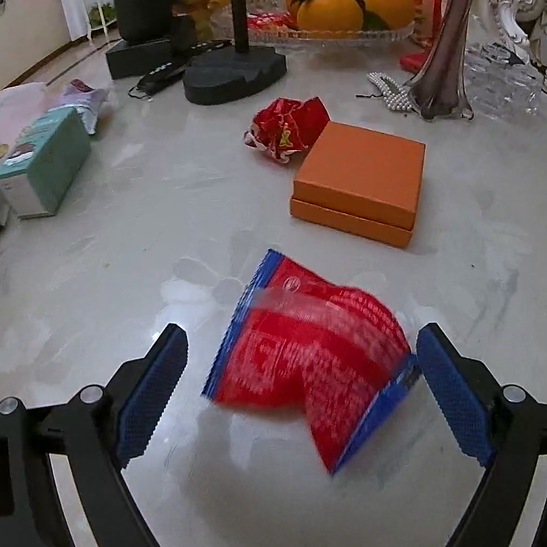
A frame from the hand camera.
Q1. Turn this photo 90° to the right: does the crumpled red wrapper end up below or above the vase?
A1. Above.

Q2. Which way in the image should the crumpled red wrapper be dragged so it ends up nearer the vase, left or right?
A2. Right.

